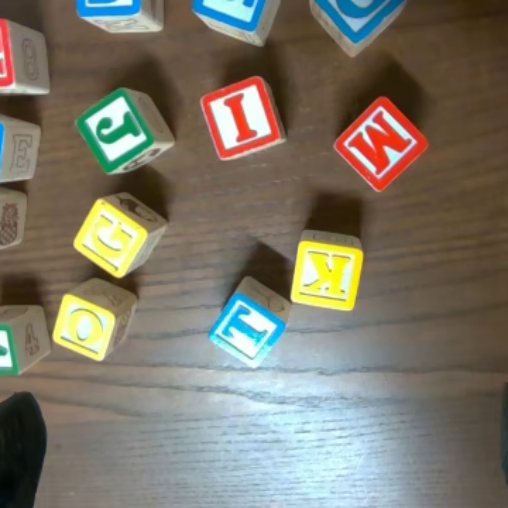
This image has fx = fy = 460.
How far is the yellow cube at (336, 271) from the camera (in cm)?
20.6
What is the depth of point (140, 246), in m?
0.224
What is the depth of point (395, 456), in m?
0.262
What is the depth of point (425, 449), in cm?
25.9
